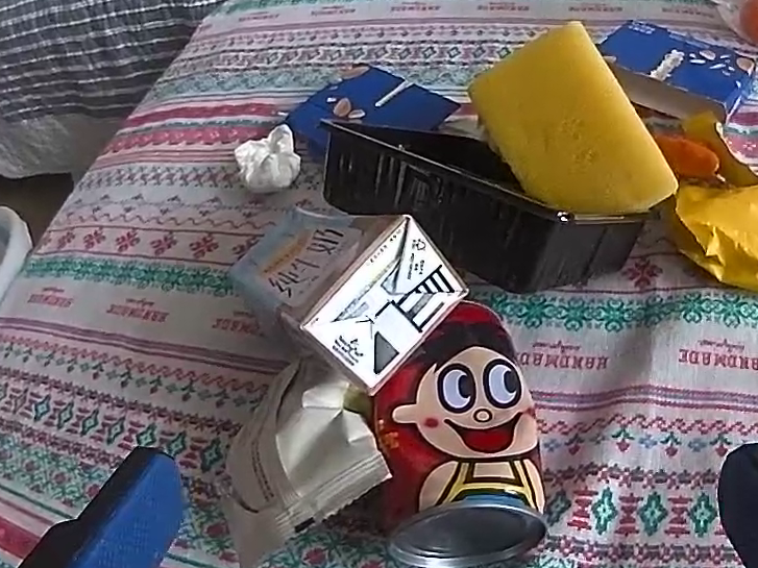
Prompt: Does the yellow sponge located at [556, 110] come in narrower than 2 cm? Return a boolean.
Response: False

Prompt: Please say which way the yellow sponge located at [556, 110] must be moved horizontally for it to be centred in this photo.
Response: Left

